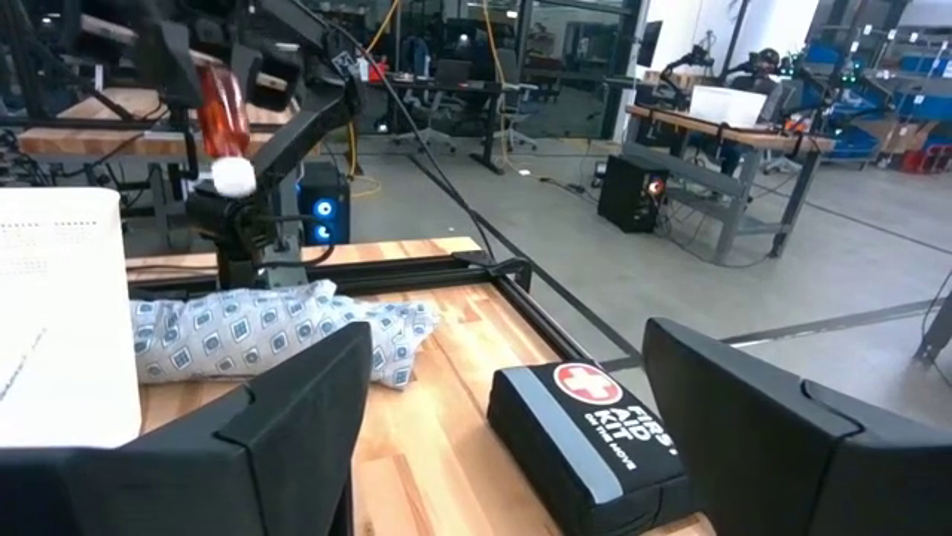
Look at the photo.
### What's the minimum gripper opening that fits around the red bottle?
a. 0.024 m b. 0.035 m
b

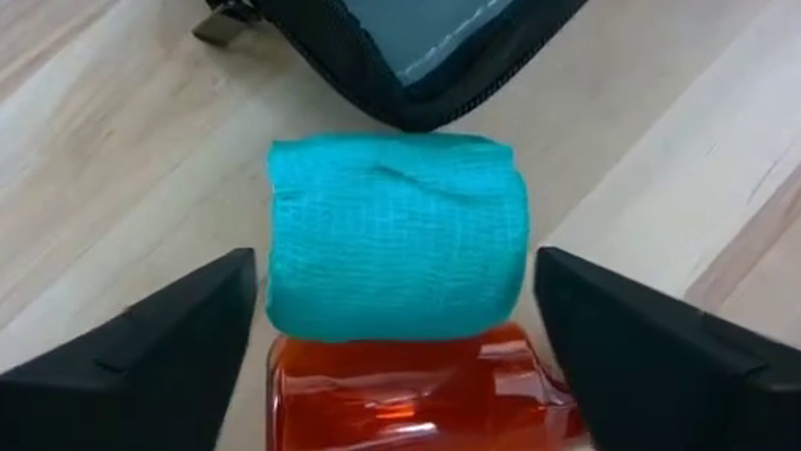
### What's the minimum gripper opening that fits around the teal bandage roll?
a. 0.050 m b. 0.106 m c. 0.023 m
a

